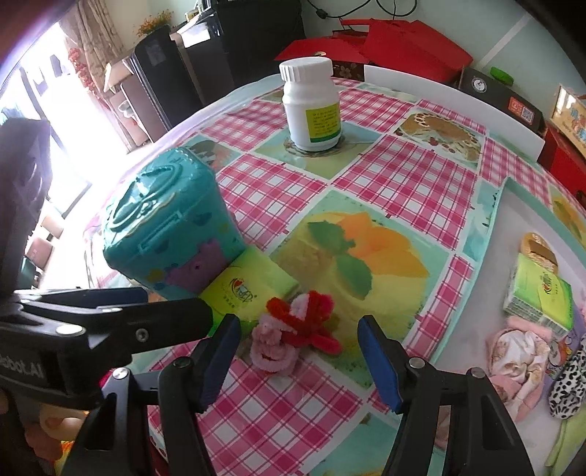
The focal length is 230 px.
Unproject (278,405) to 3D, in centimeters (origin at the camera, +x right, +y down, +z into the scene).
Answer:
(-1.1, 8.9, 11.5)

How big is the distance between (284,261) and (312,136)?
0.137 metres

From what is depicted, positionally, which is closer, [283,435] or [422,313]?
[283,435]

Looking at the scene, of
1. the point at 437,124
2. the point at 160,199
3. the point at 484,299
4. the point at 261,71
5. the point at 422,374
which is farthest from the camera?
the point at 261,71

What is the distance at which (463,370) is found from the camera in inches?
3.87

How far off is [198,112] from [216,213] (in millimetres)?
401

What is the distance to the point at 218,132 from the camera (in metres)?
0.283

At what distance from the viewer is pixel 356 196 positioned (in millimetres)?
183

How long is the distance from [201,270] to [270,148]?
0.180 meters

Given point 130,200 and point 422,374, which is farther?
point 130,200

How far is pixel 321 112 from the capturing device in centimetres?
18.3

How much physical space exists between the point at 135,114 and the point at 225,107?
630 millimetres

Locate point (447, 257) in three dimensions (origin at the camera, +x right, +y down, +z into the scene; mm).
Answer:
(112, 0, 141)

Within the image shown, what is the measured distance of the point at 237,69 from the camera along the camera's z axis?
492mm

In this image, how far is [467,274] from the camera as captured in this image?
0.131 metres

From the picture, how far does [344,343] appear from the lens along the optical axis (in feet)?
0.422

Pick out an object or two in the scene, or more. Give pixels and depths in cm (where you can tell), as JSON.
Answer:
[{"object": "fuzzy pink-and-red flower", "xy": [293, 337], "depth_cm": 11.3}, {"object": "white bottle", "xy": [311, 106], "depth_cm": 17.7}, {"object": "teal plastic box", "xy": [165, 227], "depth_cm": 9.4}, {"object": "green tissue pack", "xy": [538, 293]}]

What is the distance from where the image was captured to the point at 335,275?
0.497 feet
